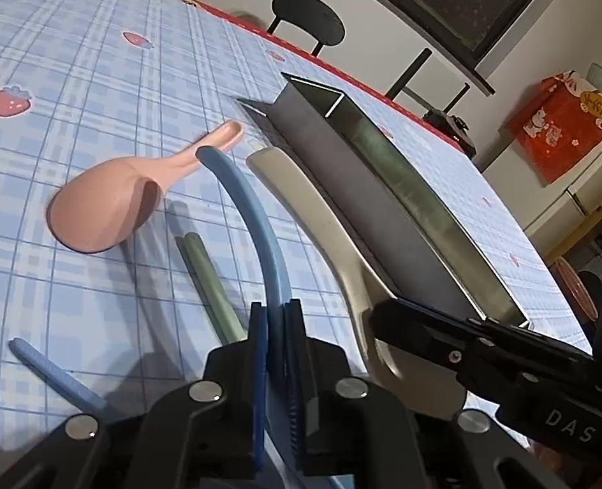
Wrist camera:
In this image, the depth of the point at (572, 6) is roughly 139.4 cm.
In this image, the depth of the point at (183, 27) is roughly 36.2 cm.
In this image, the depth of the point at (197, 435) is roughly 7.0 cm.
In this image, the depth of the point at (322, 343) is roughly 10.1 cm.
